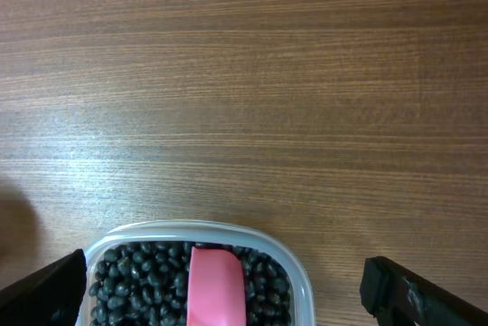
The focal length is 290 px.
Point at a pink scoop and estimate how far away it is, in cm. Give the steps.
Pixel: (216, 295)
Endpoints: (188, 286), (243, 286)
Size in pixels = 243 − 188 = 55 px
True size ≈ 3.6 cm
Depth = focal length × true size / size in pixels = 290 × 3.6 / 55 = 19.0 cm
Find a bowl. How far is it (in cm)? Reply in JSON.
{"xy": [200, 231], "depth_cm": 18.7}
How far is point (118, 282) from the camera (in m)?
0.200
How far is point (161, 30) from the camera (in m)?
0.288
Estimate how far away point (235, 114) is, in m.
0.263
